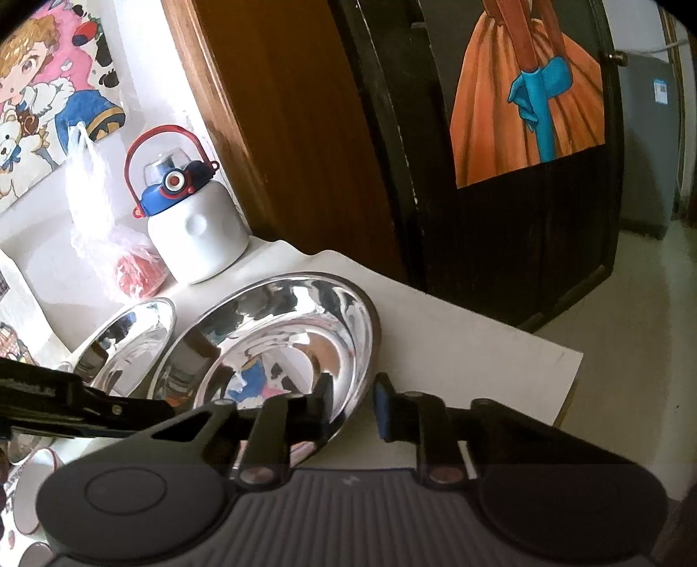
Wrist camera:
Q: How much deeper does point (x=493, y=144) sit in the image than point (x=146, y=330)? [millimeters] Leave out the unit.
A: 264
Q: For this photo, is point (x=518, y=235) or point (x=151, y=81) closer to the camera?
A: point (x=151, y=81)
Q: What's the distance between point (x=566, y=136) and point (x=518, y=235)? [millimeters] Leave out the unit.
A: 296
